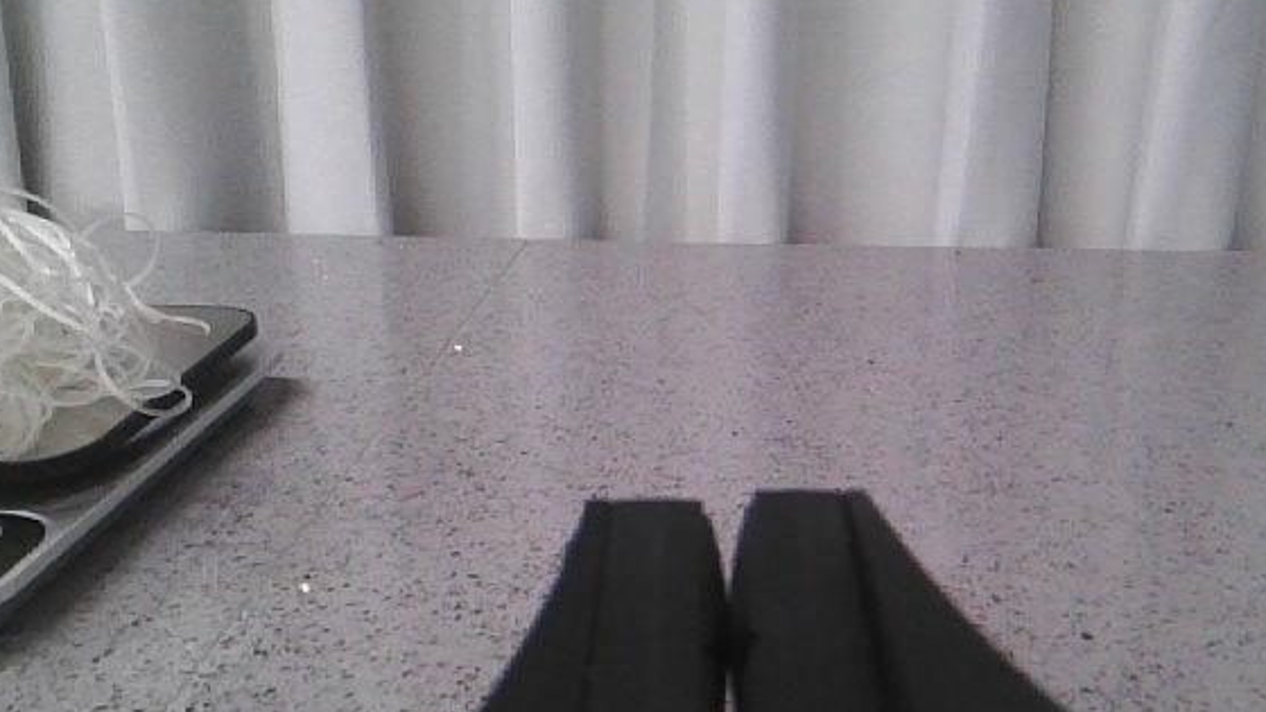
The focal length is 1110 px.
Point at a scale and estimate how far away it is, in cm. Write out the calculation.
Location: (98, 459)
Edge pixels: (59, 410), (139, 496)
Span in the image = sqrt((139 - 59)^2 + (496 - 410)^2) = 117 px
Actual span: about 4.0 cm
Distance from the camera = focal length * actual span / span in the image = 1110 * 4.0 / 117 = 37.9 cm
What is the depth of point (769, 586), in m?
0.093
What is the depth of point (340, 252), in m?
0.692
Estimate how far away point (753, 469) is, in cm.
41.4
